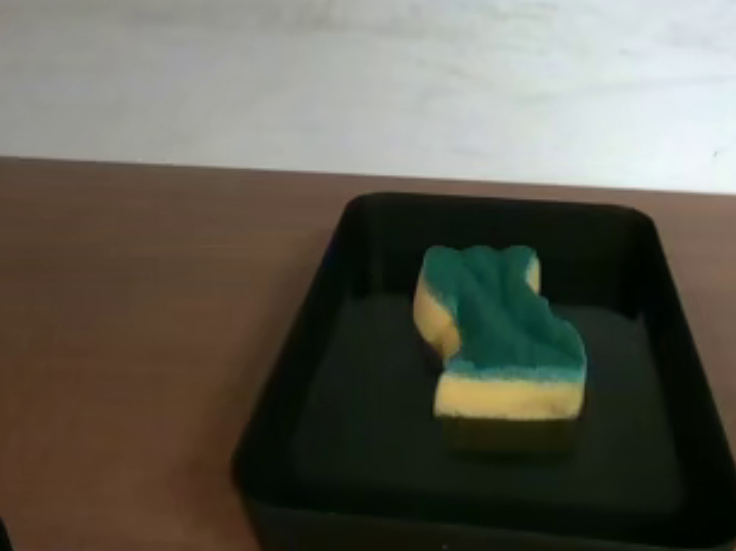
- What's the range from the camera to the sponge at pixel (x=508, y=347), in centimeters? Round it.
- 37 centimeters
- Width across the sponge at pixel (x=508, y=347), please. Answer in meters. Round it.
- 0.08 meters
